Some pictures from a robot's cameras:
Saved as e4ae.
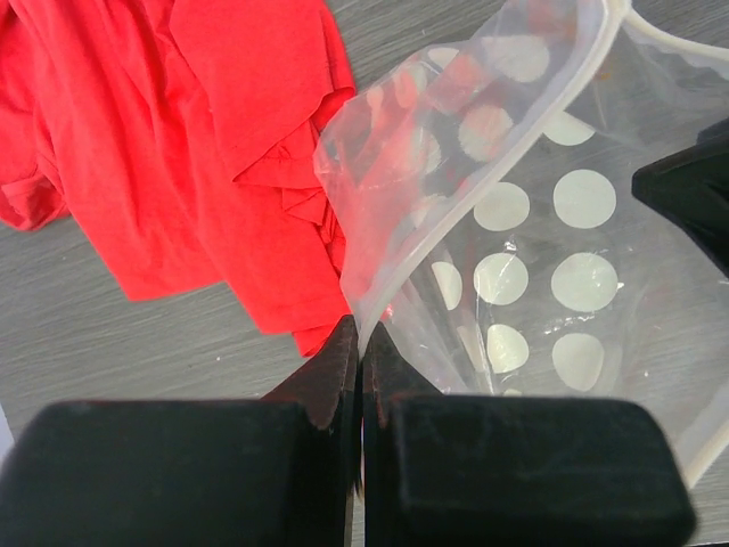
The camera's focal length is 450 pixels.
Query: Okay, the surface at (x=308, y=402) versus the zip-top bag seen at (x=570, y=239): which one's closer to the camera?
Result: surface at (x=308, y=402)
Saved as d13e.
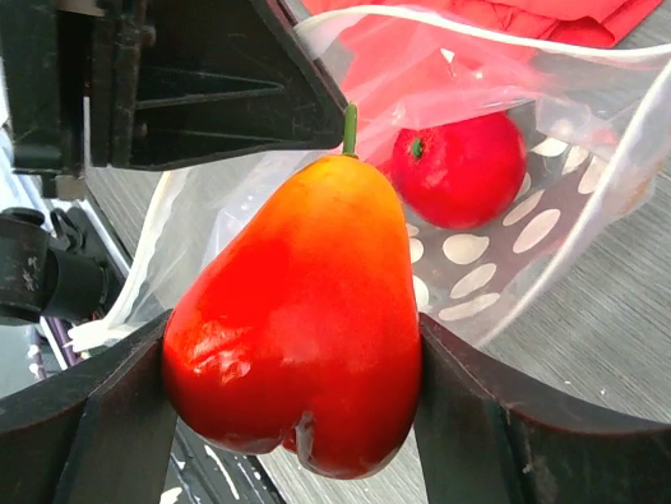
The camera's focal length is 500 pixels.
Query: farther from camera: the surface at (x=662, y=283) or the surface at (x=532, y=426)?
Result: surface at (x=662, y=283)
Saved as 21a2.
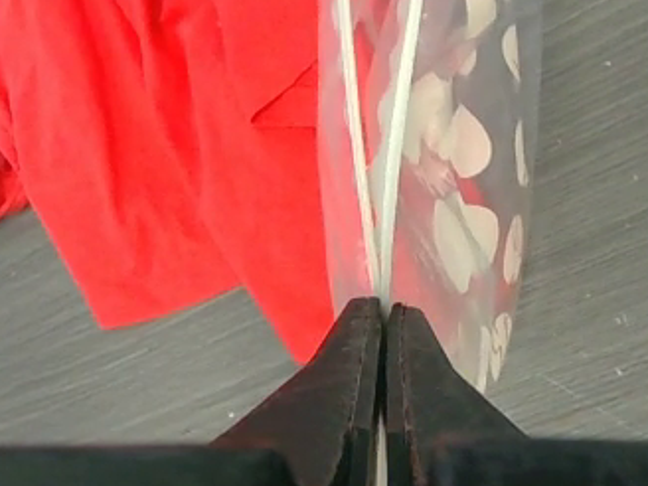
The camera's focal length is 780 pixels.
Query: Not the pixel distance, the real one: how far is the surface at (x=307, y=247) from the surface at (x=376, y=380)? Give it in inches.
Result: 10.9
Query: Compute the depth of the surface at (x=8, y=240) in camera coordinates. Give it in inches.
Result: 19.9
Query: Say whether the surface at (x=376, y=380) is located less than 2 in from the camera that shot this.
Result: No
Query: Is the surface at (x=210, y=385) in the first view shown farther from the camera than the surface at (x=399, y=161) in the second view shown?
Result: Yes
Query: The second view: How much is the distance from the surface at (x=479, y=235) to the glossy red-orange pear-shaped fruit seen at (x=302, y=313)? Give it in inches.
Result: 9.9
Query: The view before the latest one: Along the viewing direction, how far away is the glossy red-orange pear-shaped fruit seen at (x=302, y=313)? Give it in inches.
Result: 4.1
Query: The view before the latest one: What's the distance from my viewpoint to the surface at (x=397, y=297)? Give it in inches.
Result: 4.6
